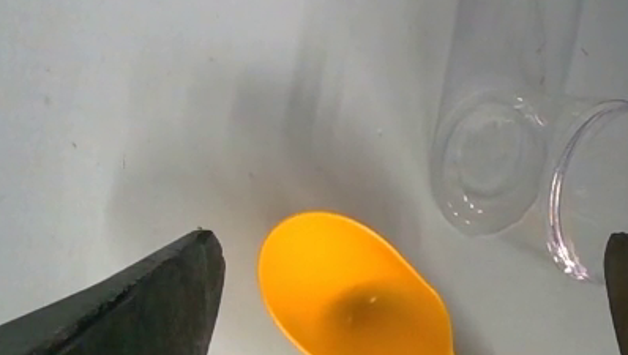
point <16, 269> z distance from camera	28 cm
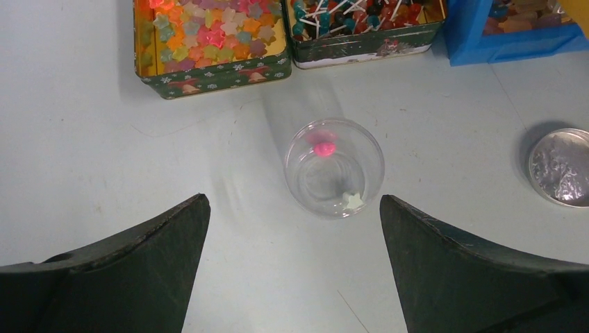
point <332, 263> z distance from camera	32 cm
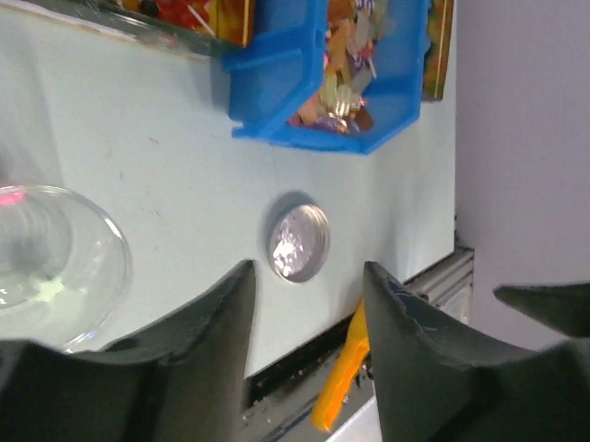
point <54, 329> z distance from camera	28 cm
